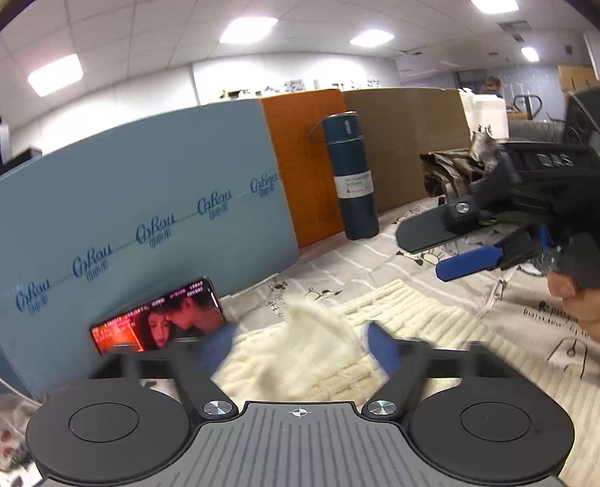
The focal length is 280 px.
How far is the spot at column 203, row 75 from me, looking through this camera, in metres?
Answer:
3.239m
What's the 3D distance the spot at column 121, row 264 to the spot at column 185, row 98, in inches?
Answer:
157.4in
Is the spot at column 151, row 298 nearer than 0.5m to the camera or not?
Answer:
yes
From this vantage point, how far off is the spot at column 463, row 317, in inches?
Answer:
8.1in
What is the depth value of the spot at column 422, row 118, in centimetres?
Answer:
57.9cm
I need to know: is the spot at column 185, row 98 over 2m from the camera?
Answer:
yes
